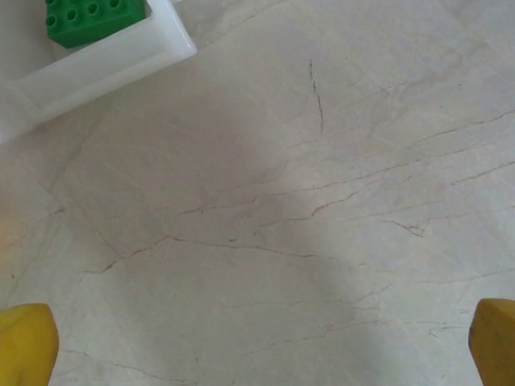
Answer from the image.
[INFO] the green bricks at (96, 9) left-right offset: Left by 4in
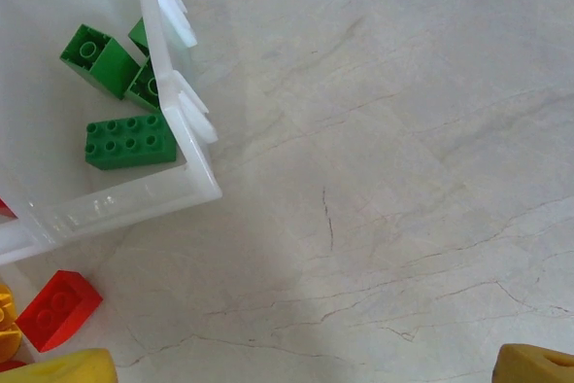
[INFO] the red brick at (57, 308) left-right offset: Left by 7in
